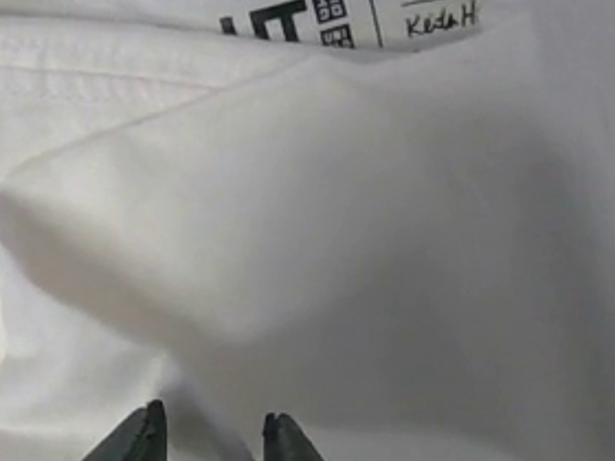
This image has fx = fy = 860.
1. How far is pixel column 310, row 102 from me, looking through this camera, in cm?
The camera is 14.4 cm from pixel column 310, row 102.
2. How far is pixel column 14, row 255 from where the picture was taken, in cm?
Maybe 14.4 cm.
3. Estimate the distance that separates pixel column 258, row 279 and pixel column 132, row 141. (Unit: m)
My estimate is 0.032 m.
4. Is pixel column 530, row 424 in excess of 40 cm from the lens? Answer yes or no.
No
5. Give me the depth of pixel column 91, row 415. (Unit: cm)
The camera is 15.2 cm from pixel column 91, row 415.
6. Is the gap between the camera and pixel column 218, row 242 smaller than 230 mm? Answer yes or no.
Yes
